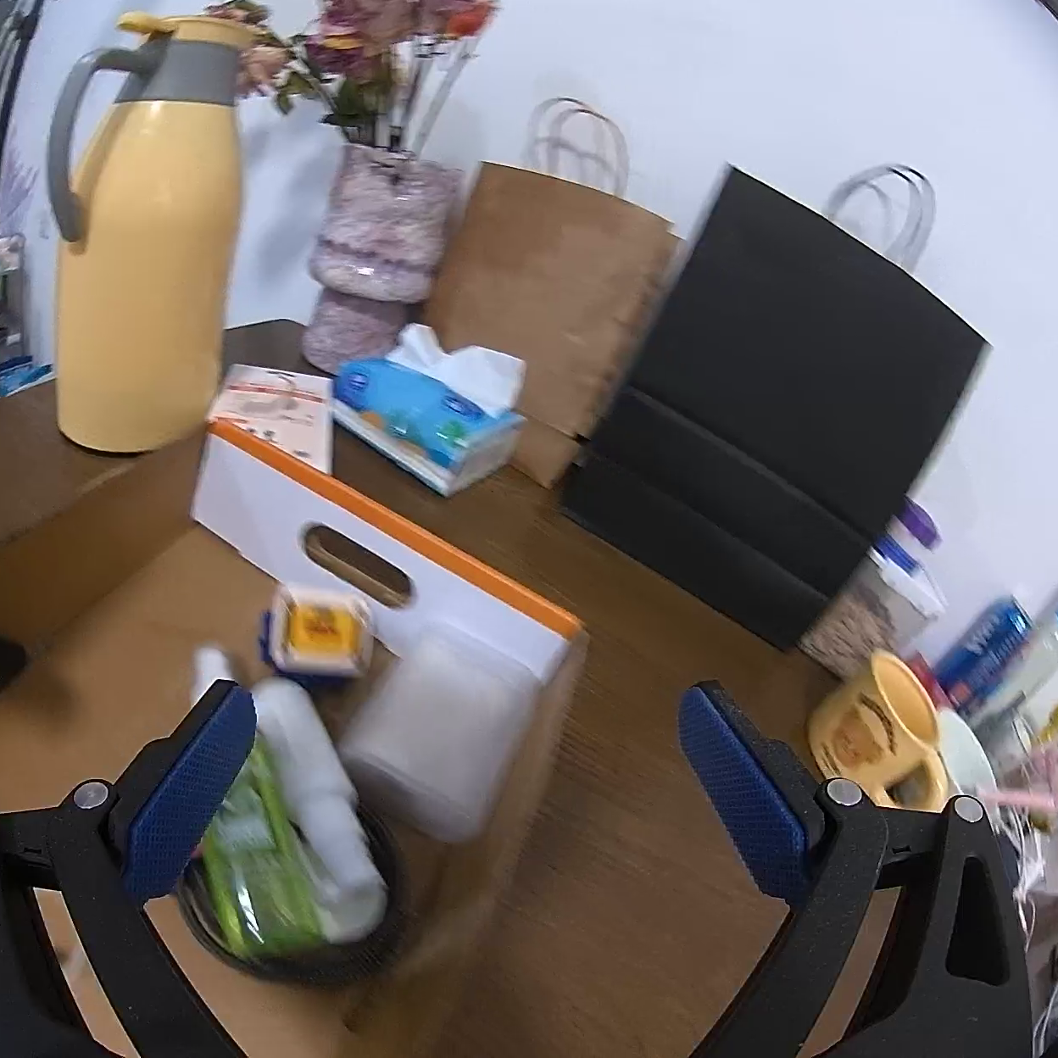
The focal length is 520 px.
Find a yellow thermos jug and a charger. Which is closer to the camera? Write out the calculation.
Yellow thermos jug: pixel (144, 279), depth ~ 25.0 cm
Charger: pixel (322, 631), depth ~ 20.2 cm
Depths: 20.2 < 25.0
Closer: charger
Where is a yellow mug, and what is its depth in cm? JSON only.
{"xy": [874, 737], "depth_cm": 25.9}
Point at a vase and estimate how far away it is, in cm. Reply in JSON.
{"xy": [381, 253], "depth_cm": 42.9}
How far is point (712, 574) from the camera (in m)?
0.402
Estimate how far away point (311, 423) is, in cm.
38.3
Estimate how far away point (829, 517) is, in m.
0.340
